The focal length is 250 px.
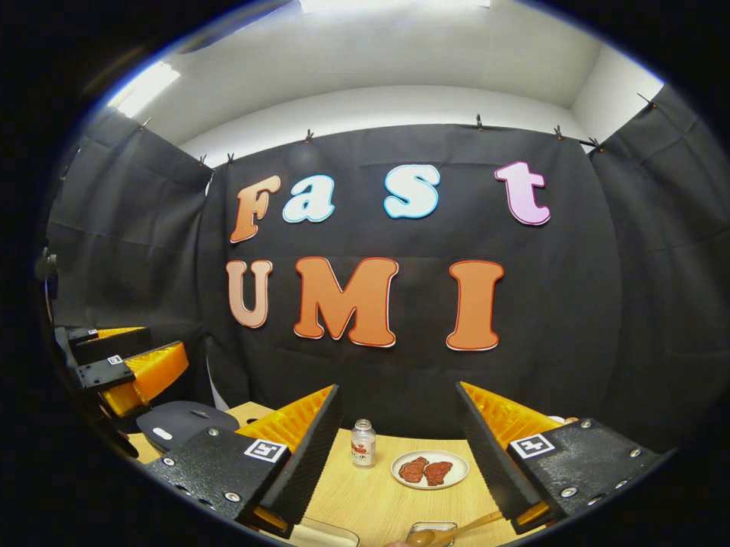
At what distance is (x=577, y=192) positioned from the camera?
58.5 cm

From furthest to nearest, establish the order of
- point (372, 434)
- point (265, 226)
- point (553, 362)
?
point (265, 226) > point (553, 362) > point (372, 434)

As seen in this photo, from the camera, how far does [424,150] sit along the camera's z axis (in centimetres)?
77.0

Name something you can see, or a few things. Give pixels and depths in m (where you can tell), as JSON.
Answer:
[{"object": "small bottle", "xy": [362, 442], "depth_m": 0.438}, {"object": "small clear container", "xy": [417, 528]}, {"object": "rice cooker", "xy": [183, 422]}]

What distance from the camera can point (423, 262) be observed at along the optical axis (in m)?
0.712

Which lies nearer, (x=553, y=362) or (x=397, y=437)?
(x=553, y=362)

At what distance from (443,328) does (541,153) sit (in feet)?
2.722

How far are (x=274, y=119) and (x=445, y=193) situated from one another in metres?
1.191

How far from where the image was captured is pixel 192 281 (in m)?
0.986

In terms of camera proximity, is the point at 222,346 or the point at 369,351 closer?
the point at 369,351

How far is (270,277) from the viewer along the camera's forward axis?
0.877m

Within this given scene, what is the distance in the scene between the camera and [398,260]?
0.736 m

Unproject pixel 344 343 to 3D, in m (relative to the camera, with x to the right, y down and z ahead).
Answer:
(-0.071, 0.251, 0.757)

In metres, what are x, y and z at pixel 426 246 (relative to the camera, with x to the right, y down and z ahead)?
(0.185, -0.093, 0.717)

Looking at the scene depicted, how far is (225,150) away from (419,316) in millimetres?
1556

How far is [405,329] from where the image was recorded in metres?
0.702

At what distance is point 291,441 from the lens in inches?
3.07

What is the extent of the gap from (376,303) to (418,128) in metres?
0.774
